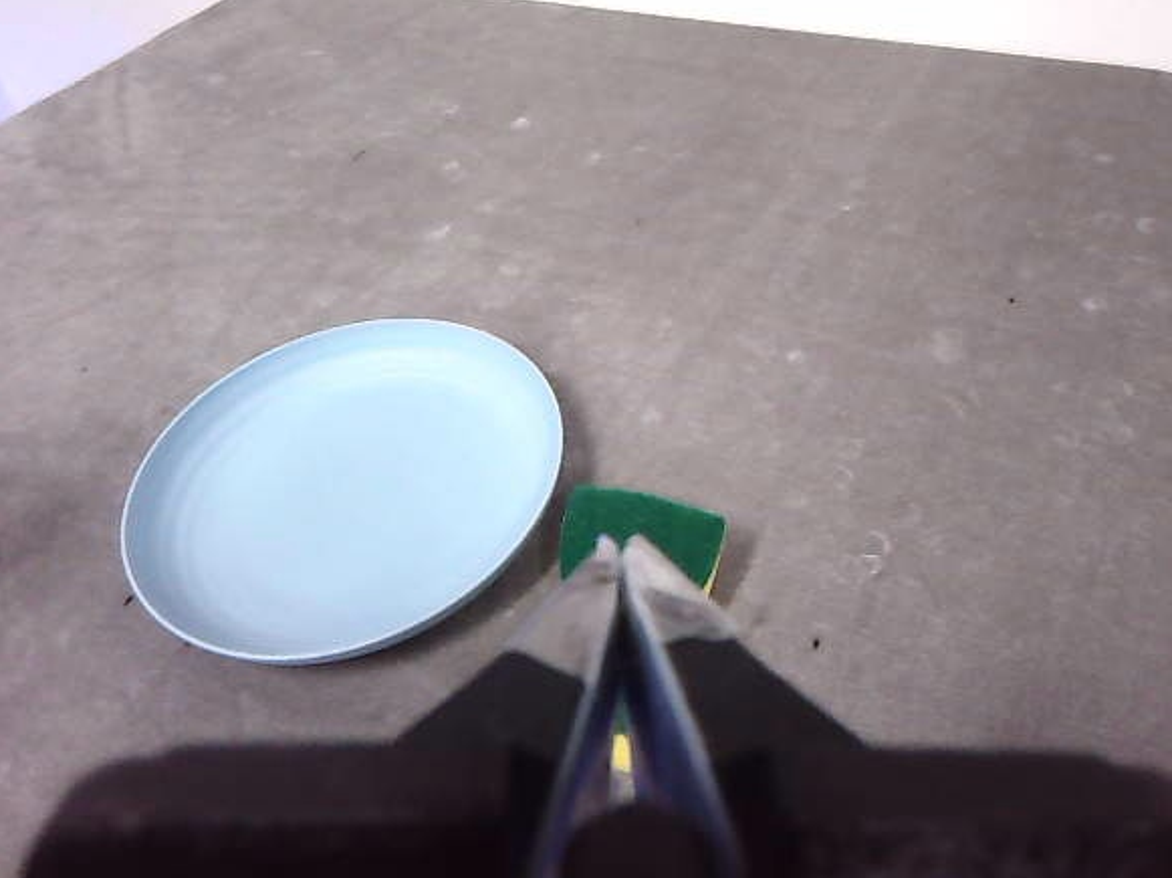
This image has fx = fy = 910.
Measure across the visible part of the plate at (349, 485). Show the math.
Physical size: about 19.6 cm
Edges: (136, 595), (549, 388)
Size in pixels = sqrt((549 - 136)^2 + (595 - 388)^2) = 462 px
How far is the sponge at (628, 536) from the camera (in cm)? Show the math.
Physical size: about 6.5 cm
Edges: (561, 528), (721, 547)
Size in pixels = sqrt((721 - 561)^2 + (547 - 528)^2) = 161 px
Depth = focal length * physical size / size in pixels = 910 * 6.5 / 161 = 36.7 cm
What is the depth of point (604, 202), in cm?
59.2
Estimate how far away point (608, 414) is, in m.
0.456
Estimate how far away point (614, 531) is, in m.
0.364
